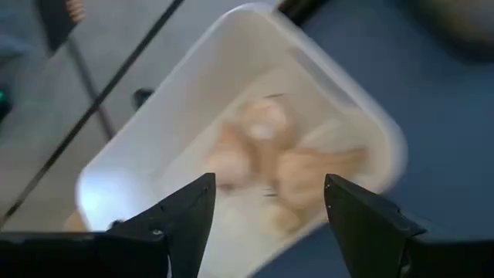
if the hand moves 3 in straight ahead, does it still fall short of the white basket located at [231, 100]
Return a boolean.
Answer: true
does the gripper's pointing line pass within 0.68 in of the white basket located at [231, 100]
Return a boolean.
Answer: false
